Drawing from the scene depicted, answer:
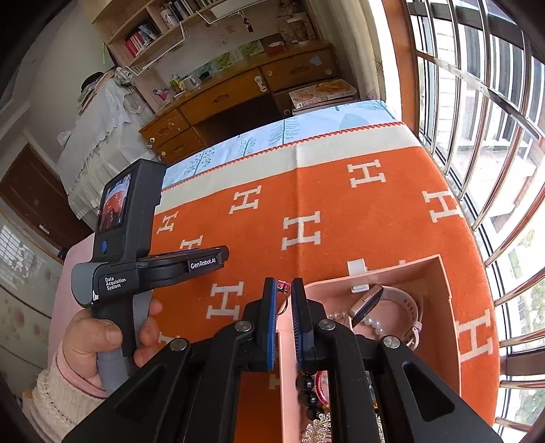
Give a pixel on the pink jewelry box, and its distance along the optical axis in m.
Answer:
(446,293), 0.110 m

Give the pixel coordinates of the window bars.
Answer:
(494, 136)

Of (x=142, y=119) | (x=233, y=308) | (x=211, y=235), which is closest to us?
(x=233, y=308)

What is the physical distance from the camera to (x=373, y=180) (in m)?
0.24

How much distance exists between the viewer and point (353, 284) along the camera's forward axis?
154 millimetres

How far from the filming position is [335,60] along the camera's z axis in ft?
2.25

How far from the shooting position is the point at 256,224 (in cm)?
27.0

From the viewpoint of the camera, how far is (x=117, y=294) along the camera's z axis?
99mm

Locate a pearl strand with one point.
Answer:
[370, 322]

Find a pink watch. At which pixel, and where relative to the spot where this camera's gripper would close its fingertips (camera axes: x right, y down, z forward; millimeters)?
(400, 308), offset (104, 30, 26)

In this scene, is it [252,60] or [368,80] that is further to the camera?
[252,60]

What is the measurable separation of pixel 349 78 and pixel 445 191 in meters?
0.78

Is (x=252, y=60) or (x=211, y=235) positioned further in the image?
(x=252, y=60)

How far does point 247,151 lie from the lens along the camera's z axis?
38.2 centimetres

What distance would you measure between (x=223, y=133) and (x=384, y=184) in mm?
1149

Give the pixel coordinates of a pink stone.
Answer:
[283, 286]

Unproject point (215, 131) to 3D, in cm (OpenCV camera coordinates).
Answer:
(-40.2, -62.8, 111.1)

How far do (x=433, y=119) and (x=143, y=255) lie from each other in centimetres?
91.6

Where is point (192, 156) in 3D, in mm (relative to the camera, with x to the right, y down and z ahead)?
(-233, -203, 483)

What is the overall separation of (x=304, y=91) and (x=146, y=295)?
879 mm

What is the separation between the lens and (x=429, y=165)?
0.22m

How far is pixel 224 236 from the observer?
280 millimetres
